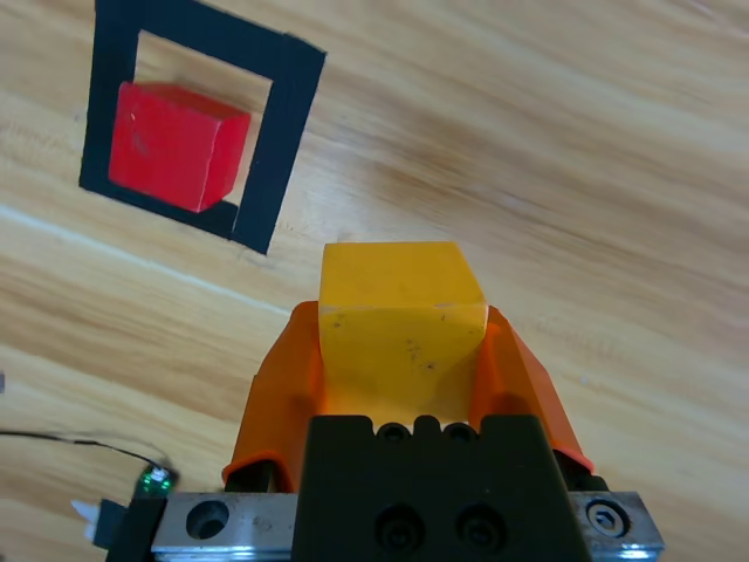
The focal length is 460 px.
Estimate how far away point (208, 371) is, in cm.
27.6
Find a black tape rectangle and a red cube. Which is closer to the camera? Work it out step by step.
Black tape rectangle: pixel (280, 141), depth ≈ 21.7 cm
Red cube: pixel (176, 145), depth ≈ 18.2 cm
Depths: 18.2 < 21.7
Answer: red cube
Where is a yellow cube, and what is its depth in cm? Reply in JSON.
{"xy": [402, 316], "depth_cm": 11.4}
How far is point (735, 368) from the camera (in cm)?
24.8
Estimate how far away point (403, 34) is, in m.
0.195
